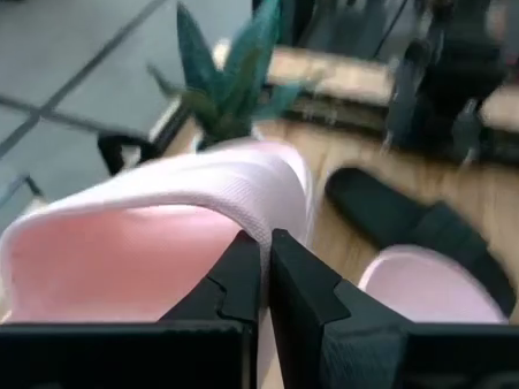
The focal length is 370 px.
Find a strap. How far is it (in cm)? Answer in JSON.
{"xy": [441, 233], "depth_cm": 40.0}
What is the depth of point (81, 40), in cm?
253.7
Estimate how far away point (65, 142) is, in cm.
190.7
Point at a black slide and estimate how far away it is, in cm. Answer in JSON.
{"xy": [397, 221], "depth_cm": 44.7}
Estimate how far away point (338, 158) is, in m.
0.560
